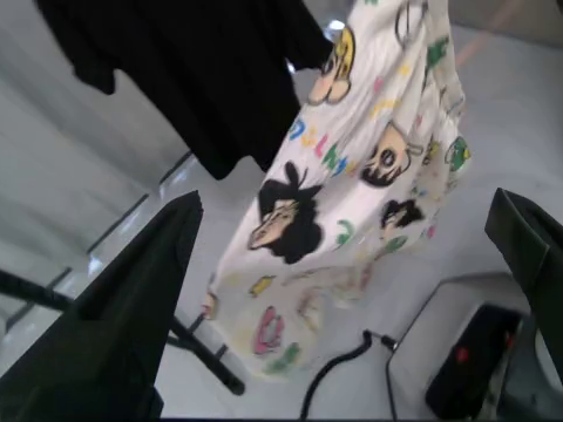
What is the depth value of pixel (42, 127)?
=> 1292 millimetres
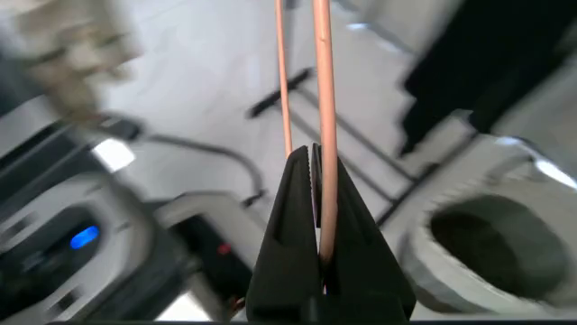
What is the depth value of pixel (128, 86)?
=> 1346 millimetres
